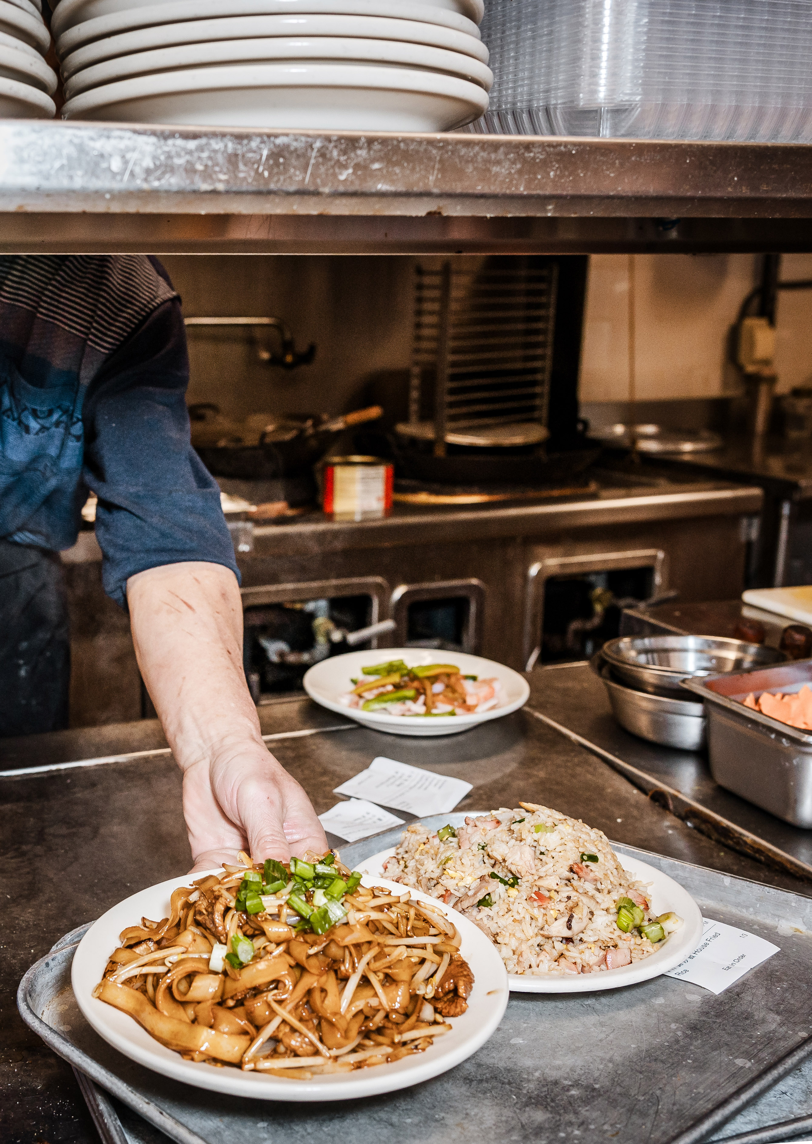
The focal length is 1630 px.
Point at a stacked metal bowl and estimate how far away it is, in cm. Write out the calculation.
Position in the image: (661, 678)
Edge pixels: (609, 697), (782, 653)
Apparent size = √((782 − 609)² + (697 − 653)²) = 179 px
Actual size ≈ 18.5 cm
Depth = focal length × actual size / apparent size = 1630 × 18.5 / 179 = 168.5 cm
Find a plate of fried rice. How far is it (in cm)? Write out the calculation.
Position in the image: (548, 898)
Edge pixels: (400, 843), (692, 950)
Apparent size = √((692 − 400)² + (950 − 843)²) = 311 px
Actual size ≈ 23.7 cm
Depth = focal length × actual size / apparent size = 1630 × 23.7 / 311 = 124.2 cm
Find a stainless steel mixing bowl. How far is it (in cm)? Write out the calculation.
Position in the image: (681, 659)
Edge pixels: (607, 661), (783, 654)
Apparent size = √((783 − 607)² + (661 − 654)²) = 176 px
Actual size ≈ 19.0 cm
Depth = focal length × actual size / apparent size = 1630 × 19.0 / 176 = 176.0 cm
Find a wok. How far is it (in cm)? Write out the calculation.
Position in the image: (496, 466)
Edge pixels: (398, 468), (599, 454)
Apparent size = √((599 − 398)² + (468 − 454)²) = 201 px
Actual size ≈ 36.0 cm
Depth = focal length × actual size / apparent size = 1630 × 36.0 / 201 = 291.9 cm
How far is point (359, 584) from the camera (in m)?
2.64
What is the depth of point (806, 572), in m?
3.21
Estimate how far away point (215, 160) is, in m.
1.01
